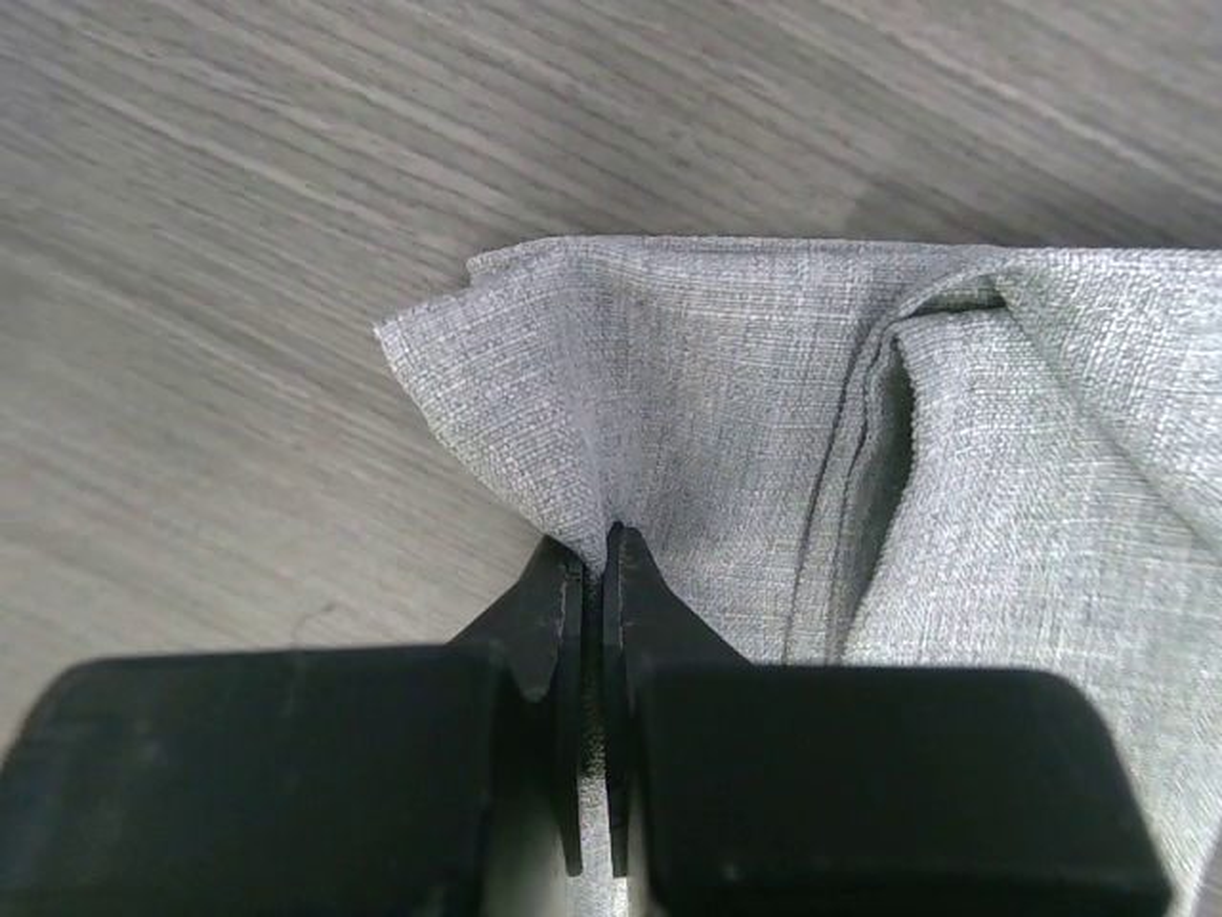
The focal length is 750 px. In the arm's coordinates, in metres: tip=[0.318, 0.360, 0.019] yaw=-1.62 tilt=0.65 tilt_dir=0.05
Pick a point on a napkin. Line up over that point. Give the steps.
Napkin: pixel (764, 383)
Spot straight below the gripper: (602, 539)
Gap right in the picture ~ 0.029 m
Gap up in the picture ~ 0.034 m
Picture right, in the arm's axes = (cos(yaw), sin(yaw)) = (cos(-1.62), sin(-1.62)) = (-0.049, -0.999)
Picture up, in the arm's axes = (-sin(yaw), cos(yaw)) = (0.999, -0.049)
Move = gap right * picture right + gap up * picture up = 0.029 * (-0.049, -0.999) + 0.034 * (0.999, -0.049) = (0.033, -0.031) m
New position = tip + move = (0.318, 0.360) + (0.033, -0.031) = (0.351, 0.329) m
Length of the move = sqrt(0.033**2 + (-0.031)**2) = 0.045 m
Already lined up (within 0.02 m)? 0.045 >= 0.02, so no
